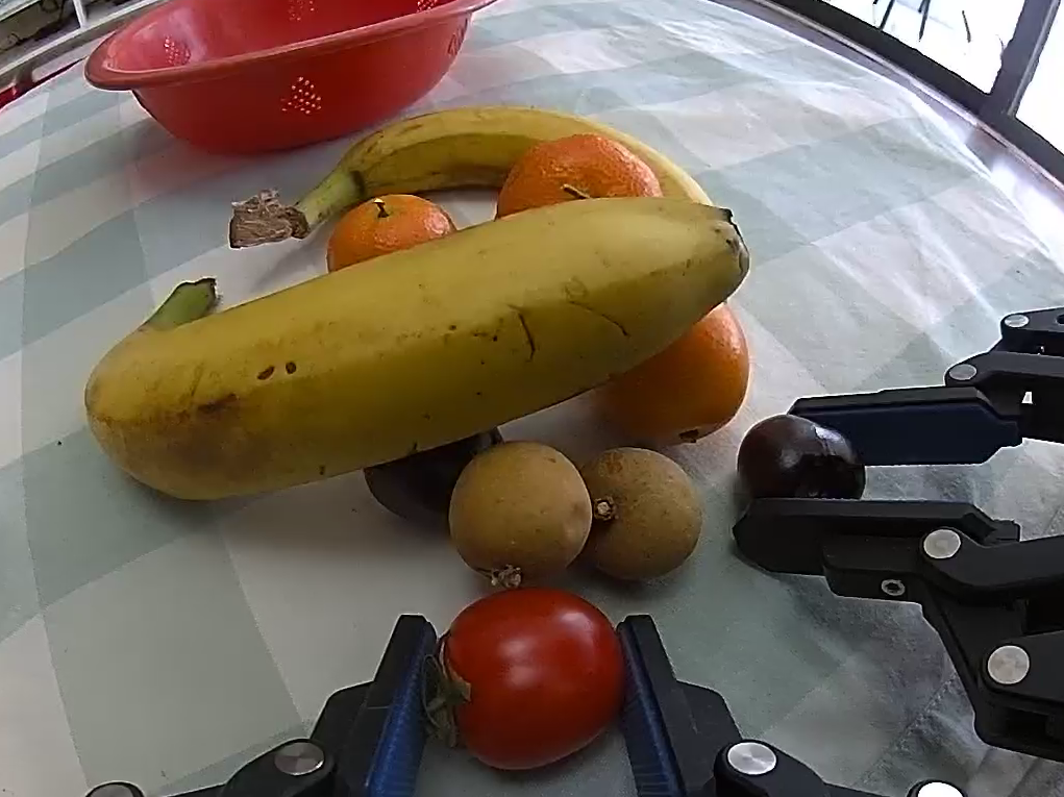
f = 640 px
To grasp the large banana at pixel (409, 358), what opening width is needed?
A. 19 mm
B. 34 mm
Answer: B
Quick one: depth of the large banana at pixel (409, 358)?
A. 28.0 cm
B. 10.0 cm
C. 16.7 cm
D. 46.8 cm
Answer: B
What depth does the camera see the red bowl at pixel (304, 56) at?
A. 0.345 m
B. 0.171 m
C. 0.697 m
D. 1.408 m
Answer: B
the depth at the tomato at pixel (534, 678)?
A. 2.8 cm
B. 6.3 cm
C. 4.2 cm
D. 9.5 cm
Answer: D
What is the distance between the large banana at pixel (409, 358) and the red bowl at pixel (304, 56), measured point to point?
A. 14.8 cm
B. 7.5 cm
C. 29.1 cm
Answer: A
